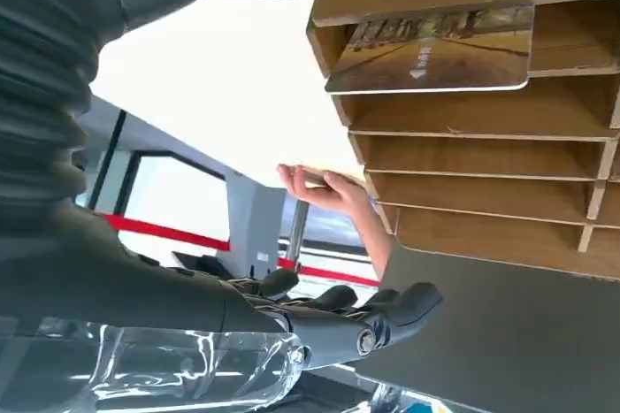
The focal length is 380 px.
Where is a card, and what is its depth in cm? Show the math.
Location: (437, 49)
Edges: (342, 50), (530, 46)
Size in pixels = √((530 - 342)² + (50 - 46)²) = 188 px
Real size ≈ 5.4 cm
Depth = focal length · real size / size in pixels = 380 · 5.4 / 188 = 10.9 cm
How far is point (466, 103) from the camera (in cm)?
15.6
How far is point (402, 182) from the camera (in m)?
0.204
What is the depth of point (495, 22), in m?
0.108
